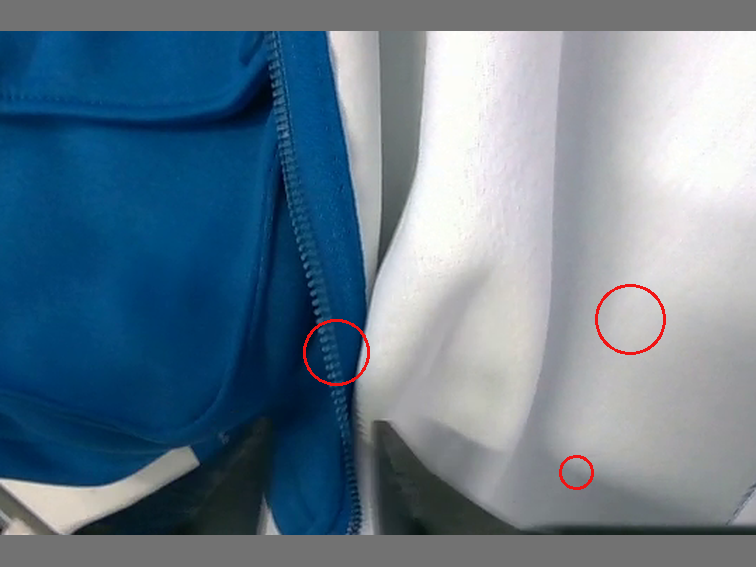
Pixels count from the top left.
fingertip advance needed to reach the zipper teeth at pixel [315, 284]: 0.9 in.
